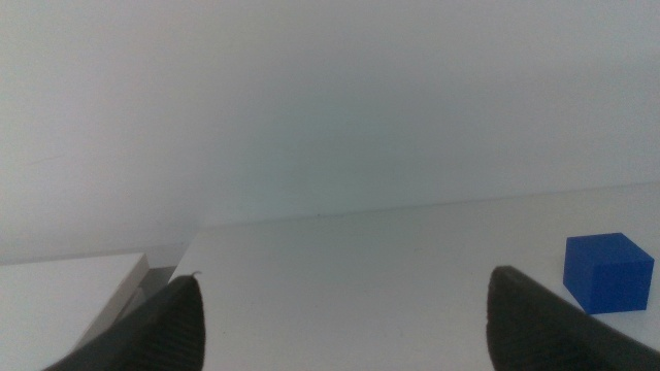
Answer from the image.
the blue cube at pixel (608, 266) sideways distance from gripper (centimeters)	right: 22.7
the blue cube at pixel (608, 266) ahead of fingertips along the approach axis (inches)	9.2
